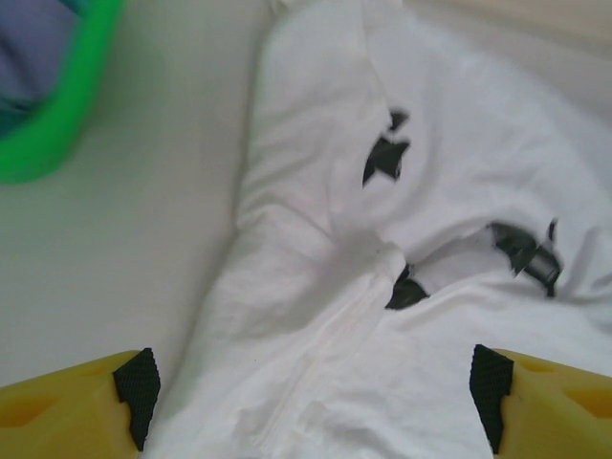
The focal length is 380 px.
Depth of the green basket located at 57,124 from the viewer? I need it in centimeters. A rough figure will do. 18 cm
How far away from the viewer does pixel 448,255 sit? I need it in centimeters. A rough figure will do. 34 cm
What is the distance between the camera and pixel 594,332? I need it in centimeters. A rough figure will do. 36 cm
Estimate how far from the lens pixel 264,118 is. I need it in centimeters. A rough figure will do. 32 cm
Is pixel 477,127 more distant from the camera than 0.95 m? Nope
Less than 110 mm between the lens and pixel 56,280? Nope
